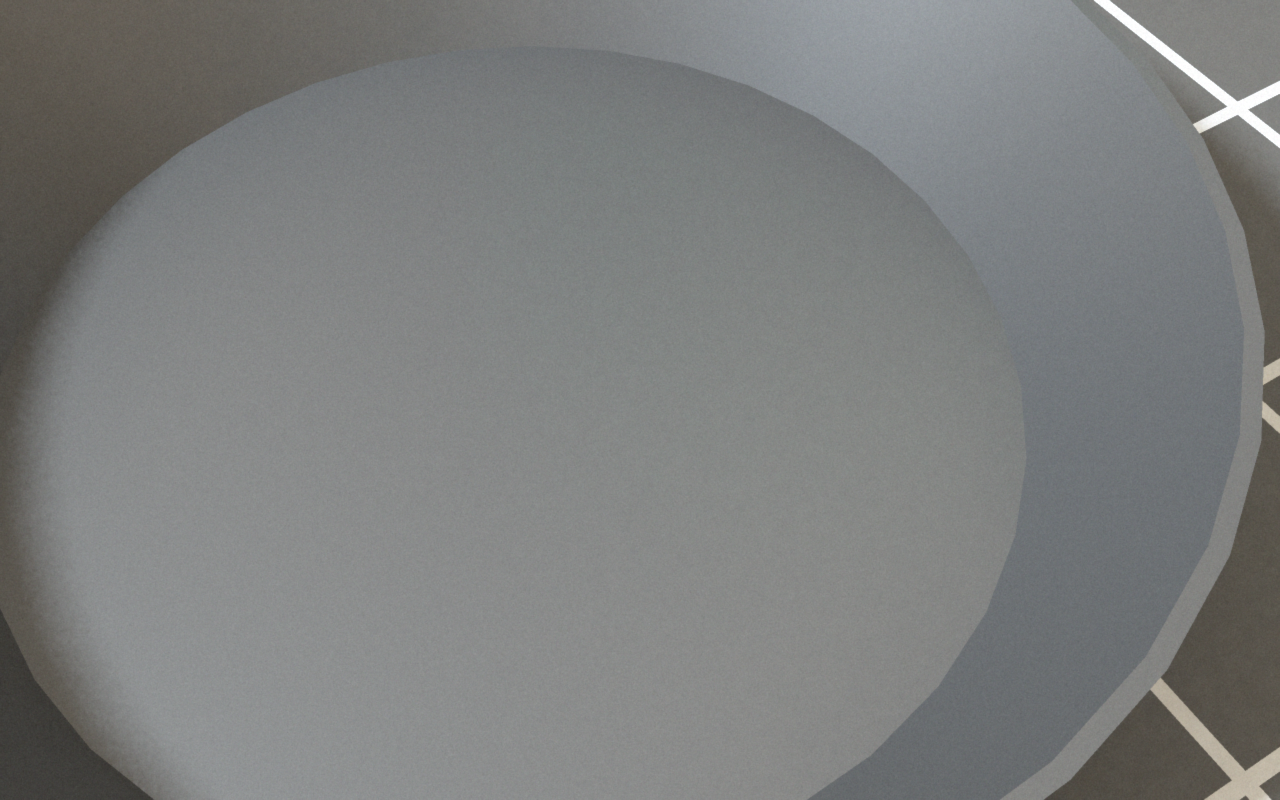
Operator: Report the depth value at pixel x=738, y=771.
Robot: approximately 22.4 cm
Operator: I want the one farther from the camera, pixel x=589, y=228 or pixel x=953, y=636.
Robot: pixel x=589, y=228
Operator: At what distance from the camera does pixel x=679, y=430 appear?
Robot: approximately 26.2 cm
Operator: Depth reading at pixel x=915, y=196?
Robot: approximately 29.7 cm
Operator: does pixel x=952, y=410 sit closer to the lens than pixel x=1138, y=497 does
Robot: no
